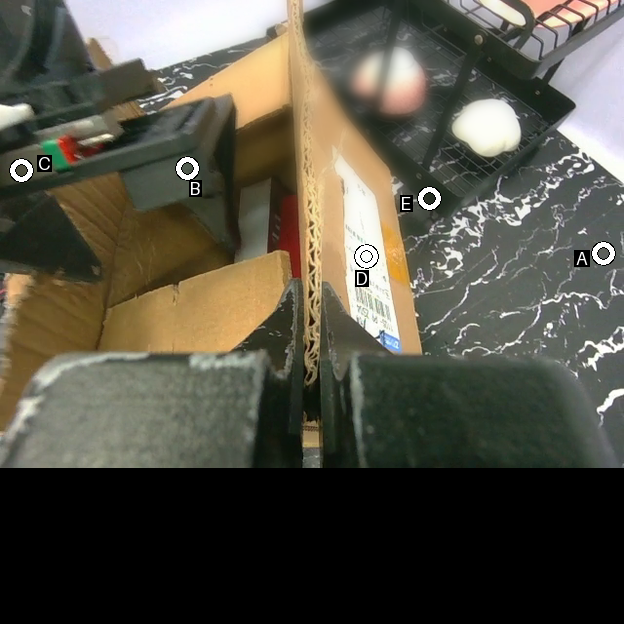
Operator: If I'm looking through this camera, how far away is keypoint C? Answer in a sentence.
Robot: From where the picture was taken, keypoint C is about 0.134 m away.
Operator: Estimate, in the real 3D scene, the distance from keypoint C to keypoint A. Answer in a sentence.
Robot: From keypoint C to keypoint A it is 0.625 m.
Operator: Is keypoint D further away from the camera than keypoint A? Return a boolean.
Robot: False
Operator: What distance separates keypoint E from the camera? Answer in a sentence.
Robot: The estimated depth of keypoint E from the camera is 0.501 m.
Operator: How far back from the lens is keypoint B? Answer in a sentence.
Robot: Seen from the camera, keypoint B lies at a depth of 0.148 m.
